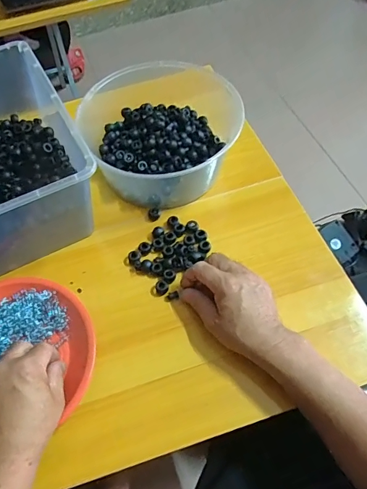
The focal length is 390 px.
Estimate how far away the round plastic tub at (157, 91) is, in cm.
58.9
